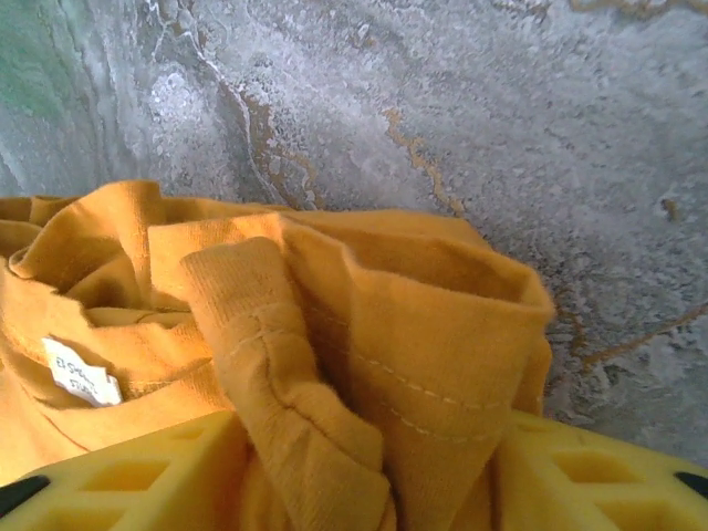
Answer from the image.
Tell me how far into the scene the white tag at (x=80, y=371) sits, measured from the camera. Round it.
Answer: roughly 5 in
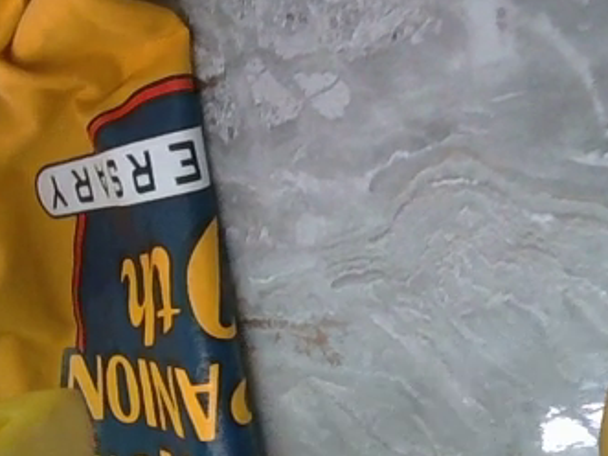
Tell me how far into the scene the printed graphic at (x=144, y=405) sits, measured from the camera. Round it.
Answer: roughly 9 in
